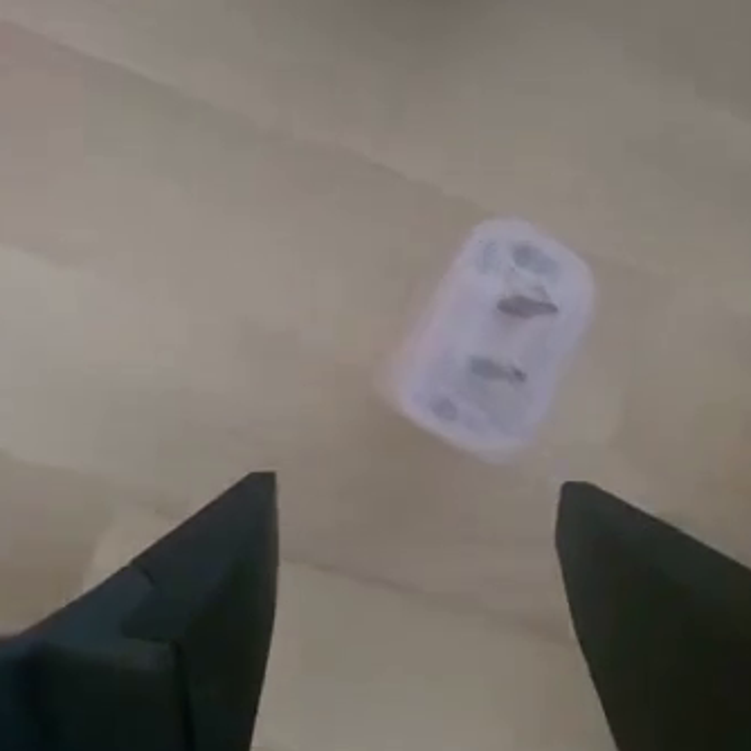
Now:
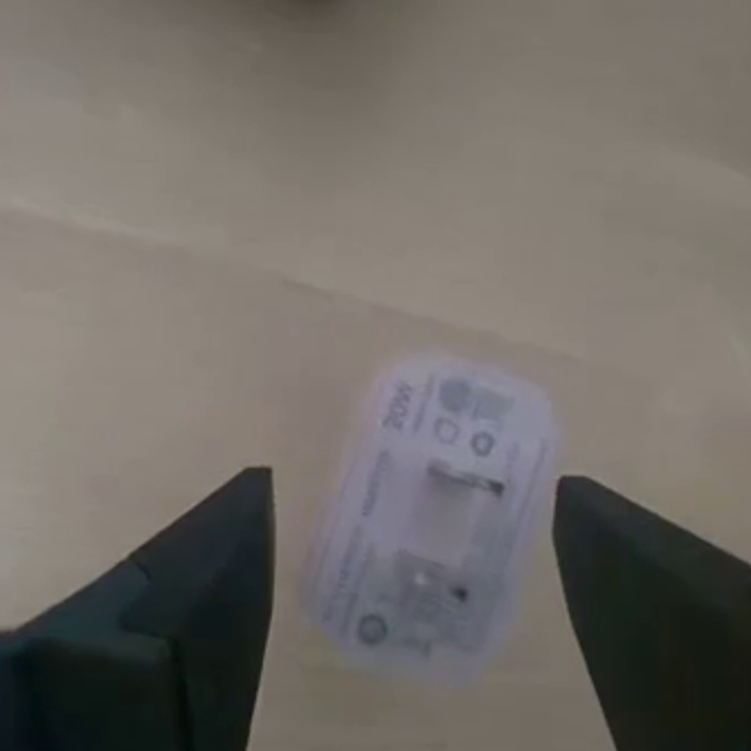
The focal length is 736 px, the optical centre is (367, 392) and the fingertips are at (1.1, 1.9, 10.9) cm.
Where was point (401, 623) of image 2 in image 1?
[465, 409]
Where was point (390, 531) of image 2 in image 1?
[462, 342]
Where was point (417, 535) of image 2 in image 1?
[481, 347]
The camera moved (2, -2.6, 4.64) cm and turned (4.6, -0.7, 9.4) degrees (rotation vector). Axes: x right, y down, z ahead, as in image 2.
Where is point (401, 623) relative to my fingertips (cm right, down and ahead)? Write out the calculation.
Same point in image 1: (465, 409)
Lens distortion: small
With the camera's turn undone = (465, 409) rotated by (-4.6, 0.7, -9.4) degrees = (481, 451)
Disparity in y = 451 - 623 = -172 px
Pixels from centre = 451 - 392 = 59 px
Depth = (focal length × move down - pixels from centre × move ahead) / disparity = (736 × (-2.6) - 59 × 4.64) / (-172) = (-1913.6 - 273.76) / (-172) = -2187.36 / (-172) = 12.7 cm
Right of the camera = (x - centre x) × depth / focal length = (401 - 367) × 12.7 / 736 = 0.6 cm
Down from the camera = (y - centre y) × depth / focal length = (623 - 392) × 12.7 / 736 = 4.0 cm
Offset = (right, down, depth) - fingertips = (0.6, 4.0, 12.7) - (1.1, 1.9, 10.9) = (-0.5, 2.1, 1.8) cm
If I closed now, would that point be between the fingertips? no
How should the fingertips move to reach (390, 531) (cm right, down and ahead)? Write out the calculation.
Same point in image 1: (462, 342)
Lens distortion: small
With the camera's turn undone = (462, 342) rotated by (-4.6, 0.7, -9.4) degrees = (466, 385)
Disparity in y = 385 - 531 = -146 px
Pixels from centre = 385 - 392 = -7 px
Depth = (focal length × move down - pixels from centre × move ahead) / disparity = (736 × (-2.6) - (-7) × 4.64) / (-146) = (-1913.6 - (-32.48)) / (-146) = -1881.12 / (-146) = 12.9 cm
Right of the camera = (x - centre x) × depth / focal length = (390 - 367) × 12.9 / 736 = 0.4 cm
Down from the camera = (y - centre y) × depth / focal length = (531 - 392) × 12.9 / 736 = 2.4 cm
Offset = (right, down, depth) - fingertips = (0.4, 2.4, 12.9) - (1.1, 1.9, 10.9) = (-0.7, 0.5, 2.0) cm
If I closed now, would that point be between the fingertips? no
